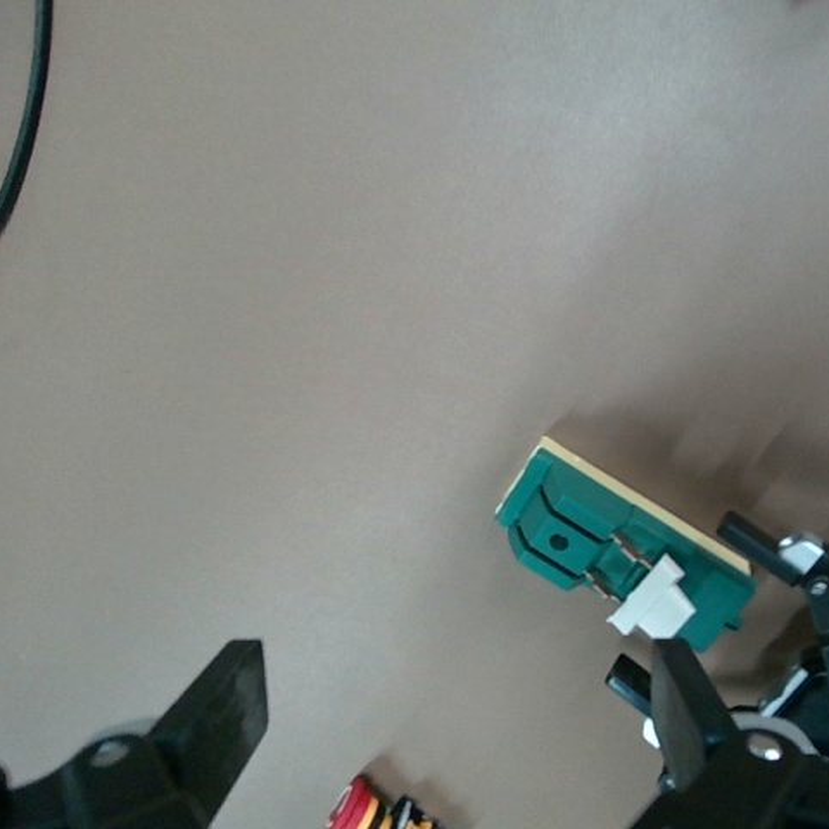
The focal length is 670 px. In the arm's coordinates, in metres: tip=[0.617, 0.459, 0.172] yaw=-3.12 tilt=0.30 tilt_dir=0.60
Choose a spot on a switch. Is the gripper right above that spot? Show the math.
Switch: pixel (591, 518)
Spot straight below the gripper: (557, 456)
Offset right in the picture ≈ 0.019 m
Offset up in the picture ≈ -0.019 m
Picture right, in the arm's axes = (cos(yaw), sin(yaw)) = (cos(-3.12), sin(-3.12)) = (-1.000, -0.022)
Picture up, in the arm's axes = (-sin(yaw), cos(yaw)) = (0.022, -1.000)
Move = offset right × picture right + offset up × picture up = 0.019 × (-1.000, -0.022) + (-0.019) × (0.022, -1.000) = (-0.019, 0.019) m
Target = tip + move = (0.617, 0.459) + (-0.019, 0.019) = (0.598, 0.478) m
Distance to move = √((-0.019)² + 0.019²) = 0.027 m
Lined up (within 0.02 m)? 0.027 ≥ 0.02, so no
